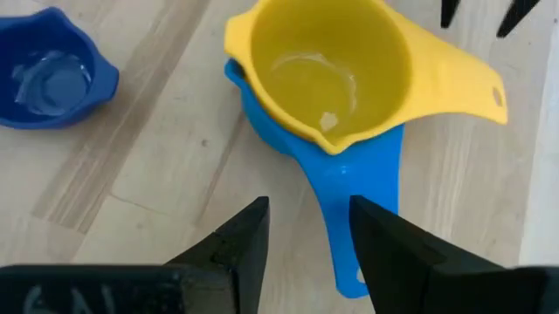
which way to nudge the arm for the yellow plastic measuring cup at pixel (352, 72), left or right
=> Right.
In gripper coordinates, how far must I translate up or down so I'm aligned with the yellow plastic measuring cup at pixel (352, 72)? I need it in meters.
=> 0.046 meters up.
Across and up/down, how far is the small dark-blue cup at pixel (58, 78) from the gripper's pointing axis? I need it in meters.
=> 0.120 meters left, 0.045 meters up.
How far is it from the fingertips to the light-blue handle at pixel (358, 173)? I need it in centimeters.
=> Approx. 2.4 centimeters.
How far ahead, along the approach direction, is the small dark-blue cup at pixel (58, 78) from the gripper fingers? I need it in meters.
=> Approx. 0.047 meters.
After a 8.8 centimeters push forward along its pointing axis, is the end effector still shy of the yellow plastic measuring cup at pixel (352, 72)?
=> No.
